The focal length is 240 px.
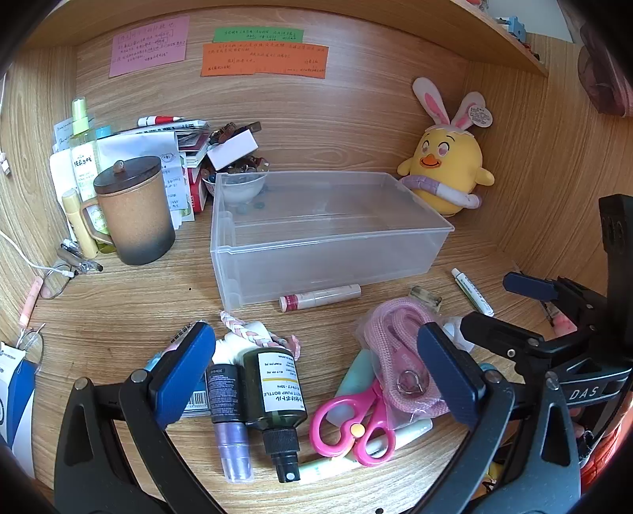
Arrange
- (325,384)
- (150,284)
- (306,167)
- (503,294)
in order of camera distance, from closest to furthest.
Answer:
(325,384)
(150,284)
(503,294)
(306,167)

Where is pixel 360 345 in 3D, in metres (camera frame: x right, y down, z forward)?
(0.039, 0.079, 0.204)

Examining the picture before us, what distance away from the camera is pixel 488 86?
303 millimetres

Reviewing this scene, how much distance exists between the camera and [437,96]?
13.78 inches

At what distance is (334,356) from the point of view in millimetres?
196

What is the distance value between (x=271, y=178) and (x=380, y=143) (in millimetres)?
260

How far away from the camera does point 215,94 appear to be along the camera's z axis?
30.4 centimetres

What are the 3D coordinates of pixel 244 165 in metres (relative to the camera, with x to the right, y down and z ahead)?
(-0.111, -0.139, 0.345)

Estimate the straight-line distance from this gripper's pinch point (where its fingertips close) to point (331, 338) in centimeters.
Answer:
8.9

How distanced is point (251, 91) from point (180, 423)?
0.437 meters

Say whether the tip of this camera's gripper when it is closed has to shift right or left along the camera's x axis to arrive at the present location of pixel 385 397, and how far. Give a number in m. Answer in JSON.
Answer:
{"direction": "right", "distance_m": 0.046}

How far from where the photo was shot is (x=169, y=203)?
11.62 inches

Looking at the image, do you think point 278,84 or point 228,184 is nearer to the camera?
point 228,184

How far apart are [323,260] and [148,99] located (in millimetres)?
389

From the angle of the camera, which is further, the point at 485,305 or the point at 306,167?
the point at 306,167

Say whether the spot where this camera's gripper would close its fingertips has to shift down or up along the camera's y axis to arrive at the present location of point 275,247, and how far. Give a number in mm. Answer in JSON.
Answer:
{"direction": "up", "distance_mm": 41}

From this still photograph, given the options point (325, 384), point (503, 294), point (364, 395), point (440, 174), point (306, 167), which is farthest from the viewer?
point (306, 167)

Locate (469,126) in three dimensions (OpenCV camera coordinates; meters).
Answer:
(0.317, -0.268, 0.378)

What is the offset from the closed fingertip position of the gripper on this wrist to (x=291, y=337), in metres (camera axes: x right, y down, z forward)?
(-0.020, 0.031, 0.059)

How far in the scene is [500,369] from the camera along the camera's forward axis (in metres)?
0.184

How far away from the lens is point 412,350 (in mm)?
172

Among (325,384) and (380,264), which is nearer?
(325,384)

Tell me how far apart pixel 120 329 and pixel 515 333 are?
0.310 metres

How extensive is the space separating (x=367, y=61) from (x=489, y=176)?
0.288 metres

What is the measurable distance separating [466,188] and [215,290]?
411 millimetres

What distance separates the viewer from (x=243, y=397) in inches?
5.36

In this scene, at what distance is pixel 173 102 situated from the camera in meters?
0.287
